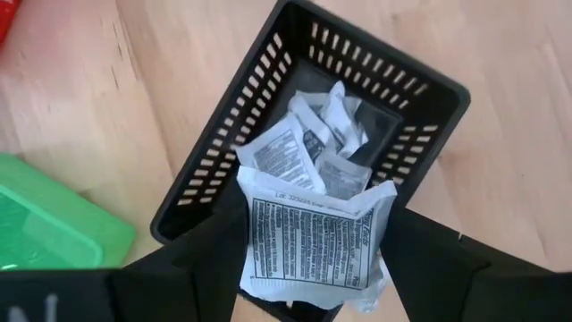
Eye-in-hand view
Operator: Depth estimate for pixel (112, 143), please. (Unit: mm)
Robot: 219 millimeters
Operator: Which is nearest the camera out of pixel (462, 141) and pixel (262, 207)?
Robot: pixel (262, 207)
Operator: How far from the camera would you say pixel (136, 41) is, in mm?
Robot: 215 millimeters
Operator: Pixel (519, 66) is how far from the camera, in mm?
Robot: 200 millimeters
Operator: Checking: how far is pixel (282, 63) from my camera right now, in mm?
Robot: 186 millimeters
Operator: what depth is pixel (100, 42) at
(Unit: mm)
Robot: 218 millimeters
